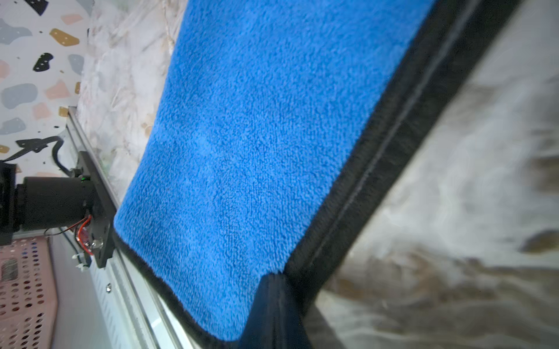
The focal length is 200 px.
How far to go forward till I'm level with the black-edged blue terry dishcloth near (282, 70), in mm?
39 mm
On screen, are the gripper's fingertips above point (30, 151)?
no
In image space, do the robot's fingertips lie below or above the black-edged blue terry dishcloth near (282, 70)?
below
